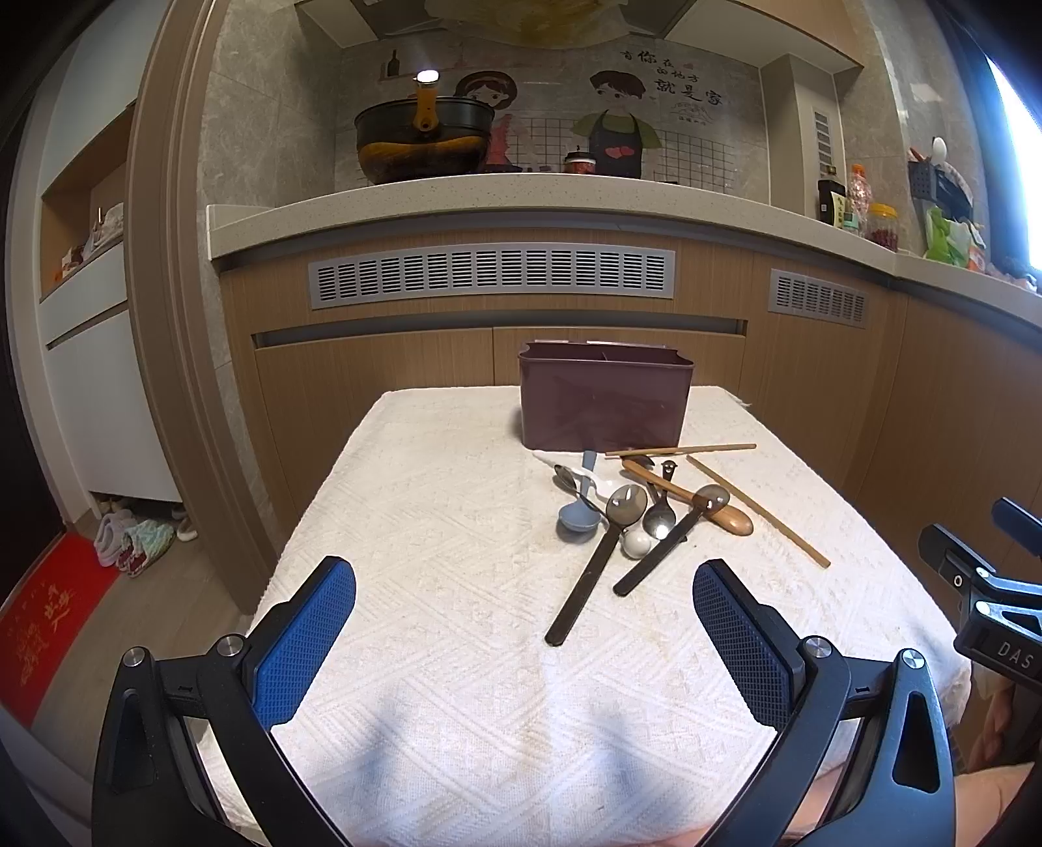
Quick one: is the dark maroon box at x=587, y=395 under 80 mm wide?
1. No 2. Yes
1. No
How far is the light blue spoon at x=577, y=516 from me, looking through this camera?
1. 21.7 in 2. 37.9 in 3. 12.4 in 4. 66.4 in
3. 12.4 in
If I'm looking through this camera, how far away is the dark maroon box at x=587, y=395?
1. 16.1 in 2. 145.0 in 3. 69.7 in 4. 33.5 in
1. 16.1 in
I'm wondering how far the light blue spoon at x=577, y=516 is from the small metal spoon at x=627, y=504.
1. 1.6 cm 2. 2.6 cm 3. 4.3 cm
3. 4.3 cm
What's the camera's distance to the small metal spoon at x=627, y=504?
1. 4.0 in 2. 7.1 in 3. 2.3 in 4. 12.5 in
4. 12.5 in
